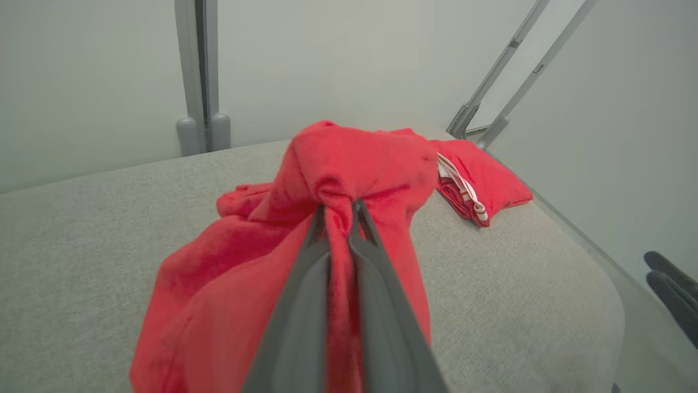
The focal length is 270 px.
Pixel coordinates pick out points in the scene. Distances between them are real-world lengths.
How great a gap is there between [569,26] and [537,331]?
1.147 meters

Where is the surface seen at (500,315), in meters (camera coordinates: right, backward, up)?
(0.171, -0.292, -0.139)

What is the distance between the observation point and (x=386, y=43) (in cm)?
67.0

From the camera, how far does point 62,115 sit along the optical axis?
408mm

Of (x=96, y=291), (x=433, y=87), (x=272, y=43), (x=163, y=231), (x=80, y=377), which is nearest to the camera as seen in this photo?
(x=80, y=377)

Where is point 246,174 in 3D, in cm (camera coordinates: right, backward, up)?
(-12.3, -32.5, 1.9)

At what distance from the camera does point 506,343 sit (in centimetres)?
27.2

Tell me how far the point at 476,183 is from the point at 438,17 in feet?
1.755

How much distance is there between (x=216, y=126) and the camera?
58.1cm

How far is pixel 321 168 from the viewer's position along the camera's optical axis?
0.091 meters

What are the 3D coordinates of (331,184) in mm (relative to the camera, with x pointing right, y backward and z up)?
(-5, -92, 2)

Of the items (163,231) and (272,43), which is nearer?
(163,231)

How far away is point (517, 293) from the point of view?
0.321m

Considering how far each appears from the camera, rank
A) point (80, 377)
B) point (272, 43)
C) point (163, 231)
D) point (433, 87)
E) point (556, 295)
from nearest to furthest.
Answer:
point (80, 377) → point (163, 231) → point (556, 295) → point (272, 43) → point (433, 87)

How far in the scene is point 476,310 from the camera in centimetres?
28.5

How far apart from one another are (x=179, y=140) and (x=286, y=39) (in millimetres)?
309

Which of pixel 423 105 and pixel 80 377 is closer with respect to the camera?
pixel 80 377

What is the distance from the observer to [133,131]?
1.613 ft

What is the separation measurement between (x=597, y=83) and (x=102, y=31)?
1321 mm

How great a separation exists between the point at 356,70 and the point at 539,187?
3.042 ft

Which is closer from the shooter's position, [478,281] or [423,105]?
[478,281]

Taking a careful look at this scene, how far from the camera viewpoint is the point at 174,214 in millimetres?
260

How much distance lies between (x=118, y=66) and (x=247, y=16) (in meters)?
0.226
